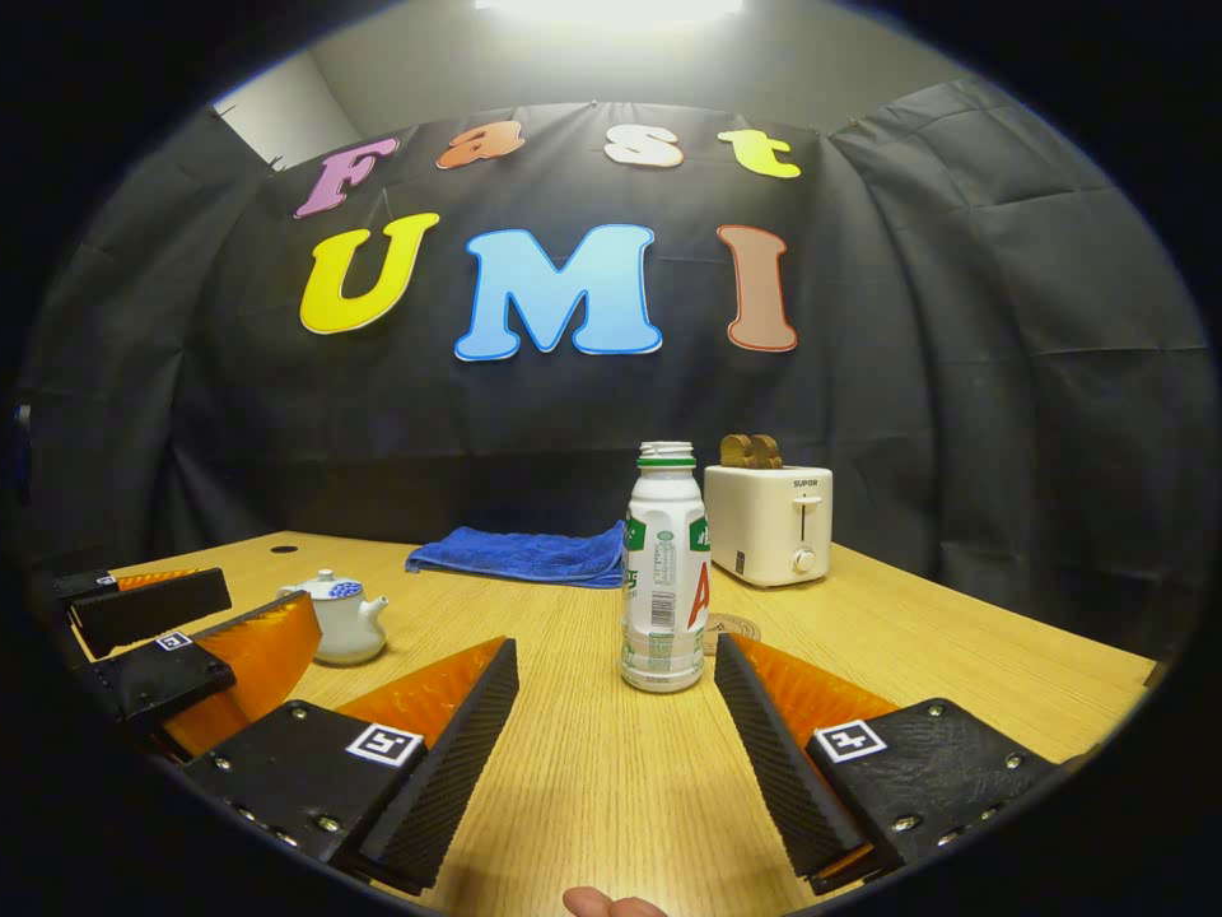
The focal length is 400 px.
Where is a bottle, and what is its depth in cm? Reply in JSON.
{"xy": [666, 524], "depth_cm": 24.2}
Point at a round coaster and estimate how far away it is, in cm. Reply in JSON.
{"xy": [722, 622], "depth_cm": 36.7}
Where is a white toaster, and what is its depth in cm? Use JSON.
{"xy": [768, 504], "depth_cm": 44.0}
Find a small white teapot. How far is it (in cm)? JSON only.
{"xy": [354, 638], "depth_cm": 24.4}
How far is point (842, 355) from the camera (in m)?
0.674
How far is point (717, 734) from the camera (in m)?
0.191
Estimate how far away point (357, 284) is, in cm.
60.8
